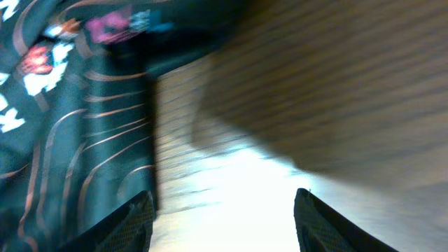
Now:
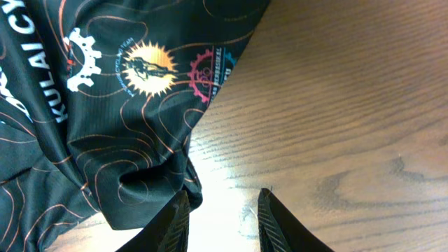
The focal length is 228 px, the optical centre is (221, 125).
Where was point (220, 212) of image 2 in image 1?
[209, 236]
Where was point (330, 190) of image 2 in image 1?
[423, 216]
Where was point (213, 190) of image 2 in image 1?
[194, 204]
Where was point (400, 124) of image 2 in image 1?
out of view
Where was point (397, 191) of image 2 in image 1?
out of view
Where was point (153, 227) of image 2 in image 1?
on the gripper
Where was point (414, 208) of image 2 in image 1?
out of view
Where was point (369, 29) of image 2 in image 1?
out of view
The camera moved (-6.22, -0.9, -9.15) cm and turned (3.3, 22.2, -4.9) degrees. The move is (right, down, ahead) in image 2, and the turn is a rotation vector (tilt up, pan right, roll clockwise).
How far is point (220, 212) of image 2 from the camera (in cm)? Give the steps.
In image 1: (209, 236)
Lens distortion: small
With the camera's turn undone = (209, 236) rotated by (-3.3, -22.2, 4.9) degrees = (99, 261)
Shift in x = 99 − 220 = -121 px
Pixels from centre = 99 − 221 = -122 px
Depth = (focal length × move right − pixels from centre × move ahead) ÷ shift = (228 × (-6.22) − (-122) × (-9.15)) ÷ (-121) = (-1418.16 − 1116.3) ÷ (-121) = -2534.46 ÷ (-121) = 20.9 cm
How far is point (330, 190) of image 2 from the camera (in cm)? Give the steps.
In image 1: (423, 216)
Lens distortion: small
With the camera's turn undone = (423, 216) rotated by (-3.3, -22.2, 4.9) degrees = (297, 222)
Shift in x = 297 − 330 = -33 px
Pixels from centre = 297 − 221 = 76 px
Depth = (focal length × move right − pixels from centre × move ahead) ÷ shift = (228 × (-6.22) − 76 × (-9.15)) ÷ (-33) = (-1418.16 − (-695.4)) ÷ (-33) = -722.76 ÷ (-33) = 21.9 cm
